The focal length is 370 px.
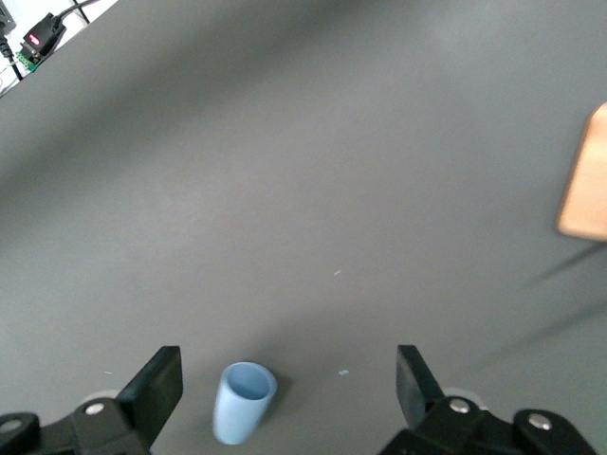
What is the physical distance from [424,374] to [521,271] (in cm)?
46.1

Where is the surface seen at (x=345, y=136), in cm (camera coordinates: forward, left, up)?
(51.2, -5.5, 12.8)

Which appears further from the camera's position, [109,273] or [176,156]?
[109,273]

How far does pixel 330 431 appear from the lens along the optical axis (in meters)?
0.589

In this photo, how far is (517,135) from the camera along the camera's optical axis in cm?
47.8

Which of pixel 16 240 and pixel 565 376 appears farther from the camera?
pixel 16 240

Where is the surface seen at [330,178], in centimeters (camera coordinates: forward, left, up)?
(52.5, -3.5, 7.2)

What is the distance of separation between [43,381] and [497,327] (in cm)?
77.8

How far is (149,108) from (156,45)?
9.1 cm

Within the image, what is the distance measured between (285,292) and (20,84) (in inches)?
20.91

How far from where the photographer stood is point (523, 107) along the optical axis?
47.1 cm

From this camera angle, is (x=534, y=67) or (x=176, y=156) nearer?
(x=534, y=67)

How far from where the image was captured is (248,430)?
554 mm

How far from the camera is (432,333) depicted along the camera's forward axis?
53.8 centimetres

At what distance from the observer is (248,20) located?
0.507 m

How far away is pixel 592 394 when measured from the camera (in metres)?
0.517

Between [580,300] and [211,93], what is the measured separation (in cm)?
59.3

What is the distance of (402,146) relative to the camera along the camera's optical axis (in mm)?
502

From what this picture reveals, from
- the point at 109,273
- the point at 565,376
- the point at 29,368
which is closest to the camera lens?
the point at 565,376

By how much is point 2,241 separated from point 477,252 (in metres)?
0.770

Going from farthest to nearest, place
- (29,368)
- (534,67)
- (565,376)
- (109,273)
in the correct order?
(29,368)
(109,273)
(565,376)
(534,67)

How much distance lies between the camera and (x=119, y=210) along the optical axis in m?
0.583

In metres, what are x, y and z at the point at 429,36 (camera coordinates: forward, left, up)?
(0.475, -0.161, 0.251)
